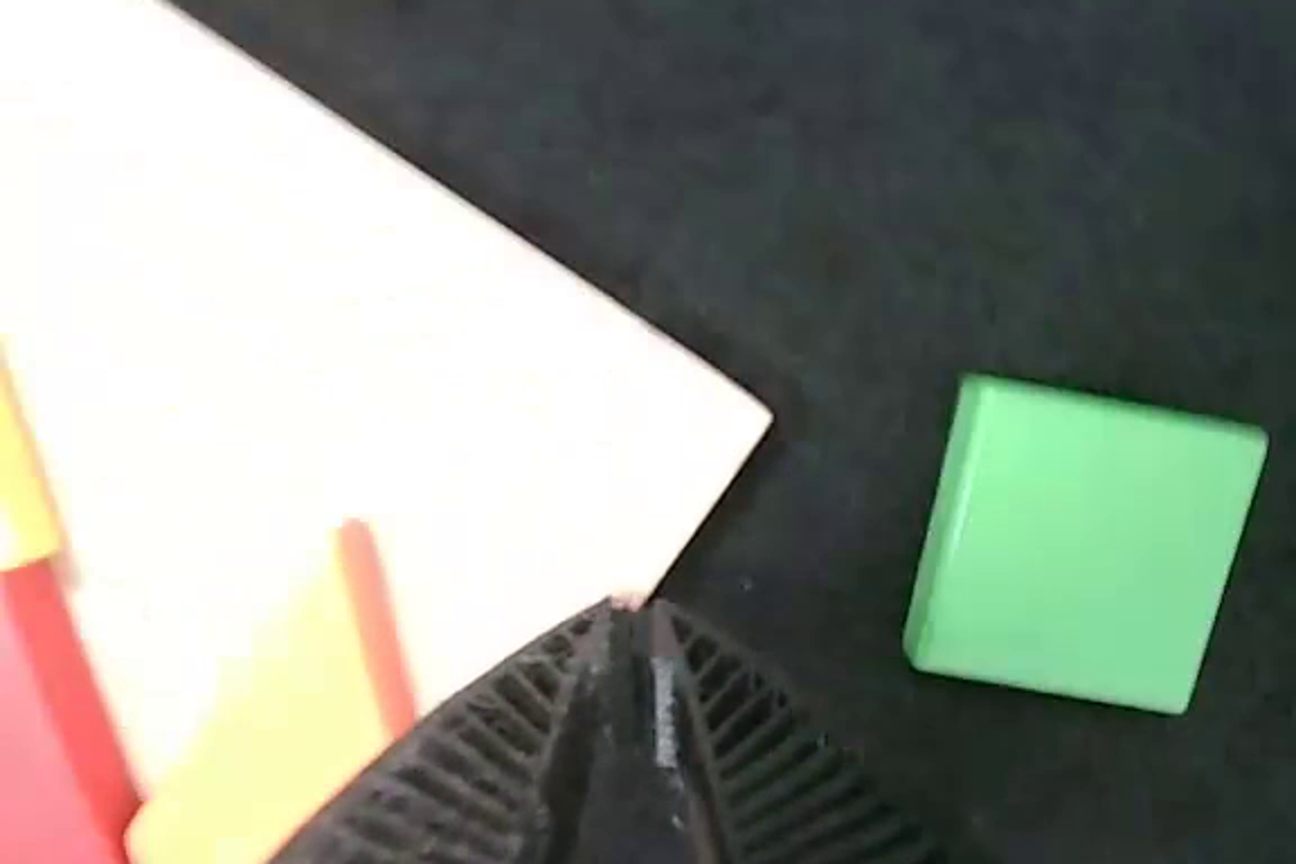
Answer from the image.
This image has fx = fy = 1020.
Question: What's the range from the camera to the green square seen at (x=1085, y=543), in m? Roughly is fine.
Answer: approx. 0.13 metres

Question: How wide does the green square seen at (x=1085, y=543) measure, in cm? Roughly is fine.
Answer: approx. 4 centimetres

